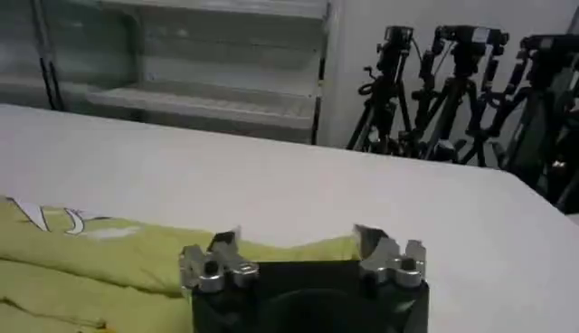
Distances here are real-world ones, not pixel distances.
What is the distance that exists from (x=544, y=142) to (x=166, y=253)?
1.262 m

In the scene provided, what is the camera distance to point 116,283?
0.266 meters

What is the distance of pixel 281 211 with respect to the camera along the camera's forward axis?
1.289ft

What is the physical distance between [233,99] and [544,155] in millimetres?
1176

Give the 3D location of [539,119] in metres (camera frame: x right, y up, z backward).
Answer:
(0.899, 0.191, -1.080)

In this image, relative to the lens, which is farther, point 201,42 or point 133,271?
point 201,42

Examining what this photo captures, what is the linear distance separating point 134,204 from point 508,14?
1662 millimetres

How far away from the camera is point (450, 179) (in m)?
0.532

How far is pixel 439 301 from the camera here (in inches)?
10.73

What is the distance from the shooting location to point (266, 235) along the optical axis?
0.343 metres

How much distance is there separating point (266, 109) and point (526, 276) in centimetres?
98.0

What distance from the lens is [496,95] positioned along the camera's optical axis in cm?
120.3

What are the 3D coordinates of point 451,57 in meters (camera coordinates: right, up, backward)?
(0.685, 0.495, -1.282)

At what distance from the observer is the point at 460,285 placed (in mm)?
294

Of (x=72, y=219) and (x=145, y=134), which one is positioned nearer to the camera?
(x=72, y=219)

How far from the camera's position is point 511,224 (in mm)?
404

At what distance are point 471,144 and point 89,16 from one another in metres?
1.649

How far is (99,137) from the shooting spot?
0.581 metres

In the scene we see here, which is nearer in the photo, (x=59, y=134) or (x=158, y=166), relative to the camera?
(x=158, y=166)

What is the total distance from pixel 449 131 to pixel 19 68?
2057 millimetres

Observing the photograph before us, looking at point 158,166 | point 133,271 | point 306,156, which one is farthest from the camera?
point 306,156

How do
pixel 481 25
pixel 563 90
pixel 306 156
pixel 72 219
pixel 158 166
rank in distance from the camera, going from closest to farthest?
pixel 72 219 → pixel 158 166 → pixel 306 156 → pixel 563 90 → pixel 481 25

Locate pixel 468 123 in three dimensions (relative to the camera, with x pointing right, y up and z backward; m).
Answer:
(0.735, 0.205, -1.250)
